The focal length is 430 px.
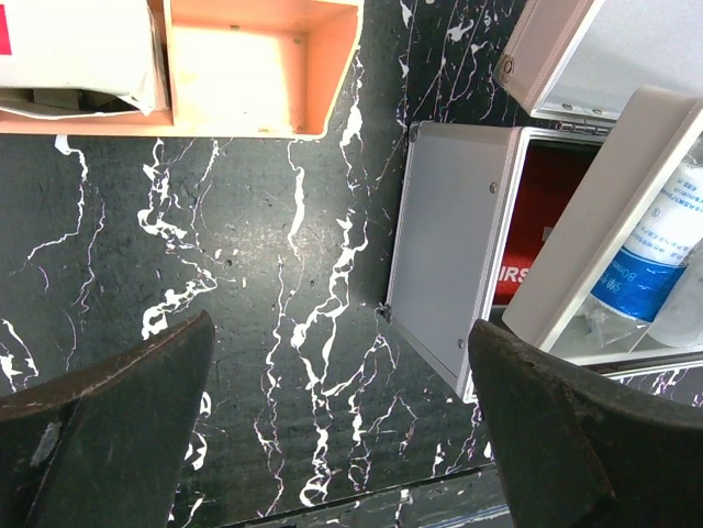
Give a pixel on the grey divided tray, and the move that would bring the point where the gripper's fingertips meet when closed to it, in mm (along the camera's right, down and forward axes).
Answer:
[593, 230], offset (123, -37, 58)

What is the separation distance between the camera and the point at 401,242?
13.18 inches

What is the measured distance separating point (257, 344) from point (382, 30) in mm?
240

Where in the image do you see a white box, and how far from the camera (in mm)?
(77, 55), 118 mm

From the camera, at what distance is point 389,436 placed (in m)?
0.411

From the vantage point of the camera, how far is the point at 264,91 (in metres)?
0.271

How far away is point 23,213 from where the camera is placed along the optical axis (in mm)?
251

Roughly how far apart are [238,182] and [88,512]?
0.232 m

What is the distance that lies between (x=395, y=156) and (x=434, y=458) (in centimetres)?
31.1

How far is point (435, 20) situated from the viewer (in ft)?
0.963

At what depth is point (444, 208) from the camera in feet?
0.901

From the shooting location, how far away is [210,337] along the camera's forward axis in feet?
0.483

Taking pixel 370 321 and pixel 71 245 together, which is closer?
pixel 71 245

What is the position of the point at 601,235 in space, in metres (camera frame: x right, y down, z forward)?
(0.122, -0.015, 0.202)

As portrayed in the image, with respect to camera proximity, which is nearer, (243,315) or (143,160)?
(143,160)

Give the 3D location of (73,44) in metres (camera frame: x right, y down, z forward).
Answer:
(-0.075, -0.061, 0.118)

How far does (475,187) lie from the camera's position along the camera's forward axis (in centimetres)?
24.3

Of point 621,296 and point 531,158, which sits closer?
point 621,296

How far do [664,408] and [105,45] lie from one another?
0.155 meters

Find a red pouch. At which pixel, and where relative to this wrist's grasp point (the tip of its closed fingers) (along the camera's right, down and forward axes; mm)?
[544,210], offset (160, -63, 188)
